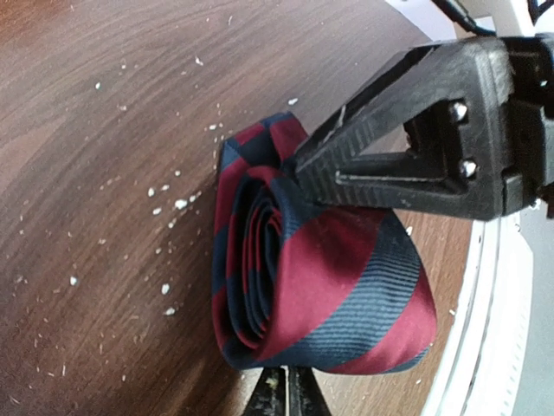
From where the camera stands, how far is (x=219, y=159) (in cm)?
14.8

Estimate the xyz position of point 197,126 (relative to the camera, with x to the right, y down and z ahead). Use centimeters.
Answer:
(-4.8, -4.9, 14.9)

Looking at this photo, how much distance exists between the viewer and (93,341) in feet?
0.310

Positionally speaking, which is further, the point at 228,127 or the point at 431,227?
the point at 431,227

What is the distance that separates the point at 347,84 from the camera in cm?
21.8

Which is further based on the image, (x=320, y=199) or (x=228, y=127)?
(x=228, y=127)

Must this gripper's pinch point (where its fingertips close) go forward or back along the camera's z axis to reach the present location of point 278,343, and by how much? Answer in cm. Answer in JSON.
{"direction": "back", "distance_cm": 1.9}

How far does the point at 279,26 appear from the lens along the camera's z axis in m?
0.215

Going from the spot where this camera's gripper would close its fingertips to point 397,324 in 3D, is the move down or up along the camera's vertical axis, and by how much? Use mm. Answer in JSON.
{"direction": "up", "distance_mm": 20}

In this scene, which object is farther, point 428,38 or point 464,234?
point 428,38

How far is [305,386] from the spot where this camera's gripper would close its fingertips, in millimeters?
25

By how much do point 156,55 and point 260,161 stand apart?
104mm

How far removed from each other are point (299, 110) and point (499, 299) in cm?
23.5

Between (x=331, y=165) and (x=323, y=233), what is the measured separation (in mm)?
27

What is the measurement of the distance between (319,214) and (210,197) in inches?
2.48

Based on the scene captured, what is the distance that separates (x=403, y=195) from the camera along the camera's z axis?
101 mm

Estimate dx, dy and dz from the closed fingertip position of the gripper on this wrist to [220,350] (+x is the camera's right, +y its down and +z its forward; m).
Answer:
(-0.029, 0.005, 0.021)

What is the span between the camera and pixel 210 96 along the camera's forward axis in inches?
6.30

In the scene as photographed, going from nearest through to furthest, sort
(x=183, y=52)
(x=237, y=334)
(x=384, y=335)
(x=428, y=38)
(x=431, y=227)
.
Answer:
(x=384, y=335), (x=237, y=334), (x=183, y=52), (x=431, y=227), (x=428, y=38)

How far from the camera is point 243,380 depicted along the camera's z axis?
113 mm

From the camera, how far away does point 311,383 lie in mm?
72

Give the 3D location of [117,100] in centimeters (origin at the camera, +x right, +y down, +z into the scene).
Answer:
(-9.3, -6.4, 13.5)

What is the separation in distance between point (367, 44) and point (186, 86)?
8.27 inches

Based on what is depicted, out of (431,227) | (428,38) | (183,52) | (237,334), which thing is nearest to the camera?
(237,334)

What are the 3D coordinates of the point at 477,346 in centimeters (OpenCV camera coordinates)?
(14.8, 10.0, 17.6)

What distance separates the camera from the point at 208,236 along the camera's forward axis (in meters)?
0.131

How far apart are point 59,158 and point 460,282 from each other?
268mm
